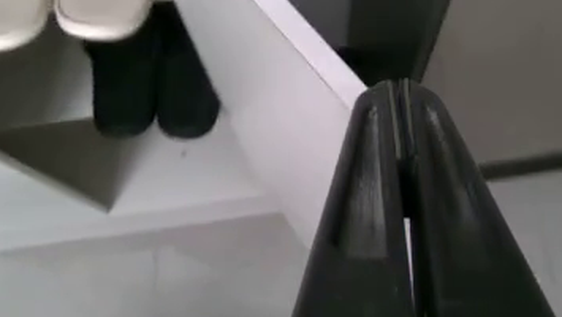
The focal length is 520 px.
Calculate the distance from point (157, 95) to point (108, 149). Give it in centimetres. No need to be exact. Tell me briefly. Estimated: 27 cm.
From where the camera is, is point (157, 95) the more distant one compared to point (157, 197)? nope
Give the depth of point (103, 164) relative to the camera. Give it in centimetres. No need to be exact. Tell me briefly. 89 cm.
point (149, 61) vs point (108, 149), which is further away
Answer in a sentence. That's point (108, 149).
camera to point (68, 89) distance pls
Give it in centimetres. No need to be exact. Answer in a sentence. It's 71 cm away.
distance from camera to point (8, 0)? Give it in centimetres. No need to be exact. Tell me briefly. 45 cm, roughly.
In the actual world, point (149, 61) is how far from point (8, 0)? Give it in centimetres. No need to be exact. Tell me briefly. Just about 23 cm.
